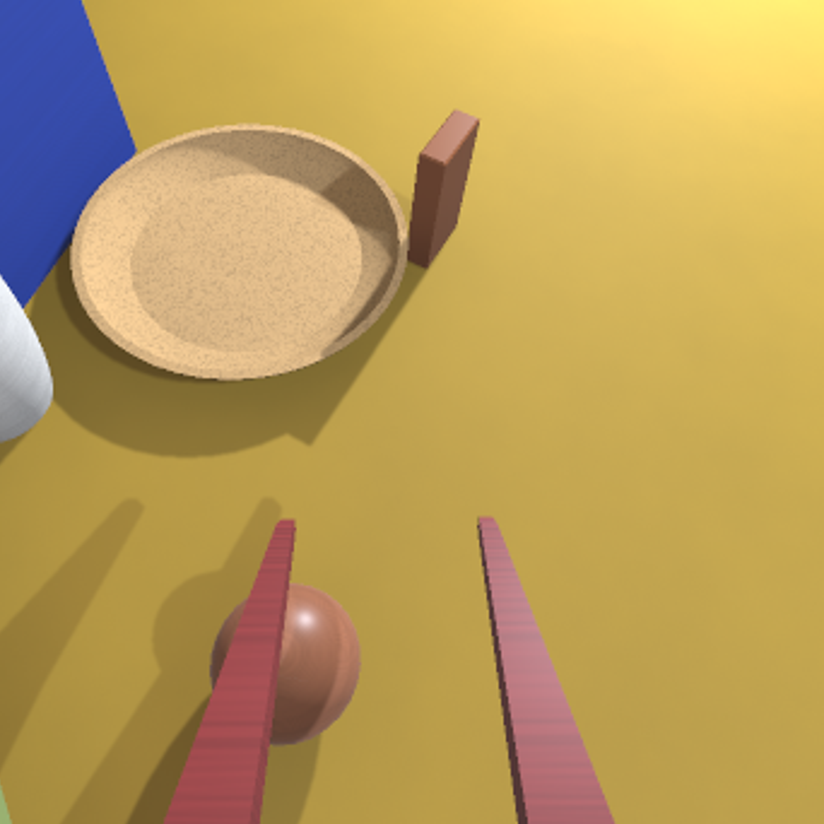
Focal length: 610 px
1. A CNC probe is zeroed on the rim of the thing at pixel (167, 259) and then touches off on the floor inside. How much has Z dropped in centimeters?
1.2 cm
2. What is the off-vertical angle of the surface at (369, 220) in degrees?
58°
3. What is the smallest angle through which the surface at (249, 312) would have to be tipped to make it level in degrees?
0°
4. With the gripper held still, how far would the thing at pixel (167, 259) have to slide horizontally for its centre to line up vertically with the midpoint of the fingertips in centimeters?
14.9 cm
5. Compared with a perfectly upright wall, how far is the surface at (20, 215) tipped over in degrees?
0°
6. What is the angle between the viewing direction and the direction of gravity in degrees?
27°
